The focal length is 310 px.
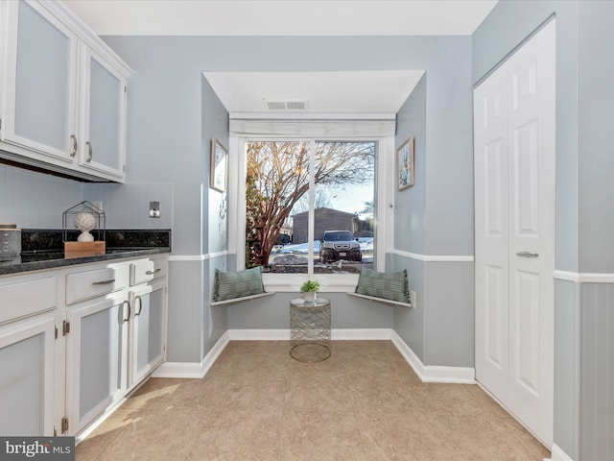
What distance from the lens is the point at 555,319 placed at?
59.2 inches

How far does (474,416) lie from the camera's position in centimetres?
187

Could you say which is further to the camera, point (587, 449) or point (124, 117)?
point (124, 117)

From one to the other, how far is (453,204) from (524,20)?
114cm

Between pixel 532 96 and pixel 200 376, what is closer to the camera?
pixel 532 96

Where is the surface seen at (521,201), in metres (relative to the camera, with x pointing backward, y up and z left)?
(-1.78, 0.17, -1.22)

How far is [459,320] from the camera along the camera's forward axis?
2309mm

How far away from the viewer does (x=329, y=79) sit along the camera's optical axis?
2.49 metres

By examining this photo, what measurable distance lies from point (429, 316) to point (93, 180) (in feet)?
8.73

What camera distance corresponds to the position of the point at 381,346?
2977 millimetres

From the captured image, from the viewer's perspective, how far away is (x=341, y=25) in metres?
2.29

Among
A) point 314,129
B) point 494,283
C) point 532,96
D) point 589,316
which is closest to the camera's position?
point 589,316

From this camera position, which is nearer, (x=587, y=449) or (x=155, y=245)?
(x=587, y=449)

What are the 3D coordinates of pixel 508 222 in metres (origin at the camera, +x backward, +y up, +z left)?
(-1.91, 0.05, -1.23)

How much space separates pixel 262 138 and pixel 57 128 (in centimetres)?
180

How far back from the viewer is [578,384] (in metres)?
1.37

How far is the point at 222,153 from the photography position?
2.83m

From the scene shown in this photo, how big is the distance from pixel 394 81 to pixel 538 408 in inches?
92.6

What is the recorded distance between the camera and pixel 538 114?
5.36 feet

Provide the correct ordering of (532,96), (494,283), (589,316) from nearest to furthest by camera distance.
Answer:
(589,316), (532,96), (494,283)

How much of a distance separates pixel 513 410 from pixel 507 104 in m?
1.82

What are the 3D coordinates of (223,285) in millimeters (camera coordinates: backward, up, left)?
(-2666, -469, 713)

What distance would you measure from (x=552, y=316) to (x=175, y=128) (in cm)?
263
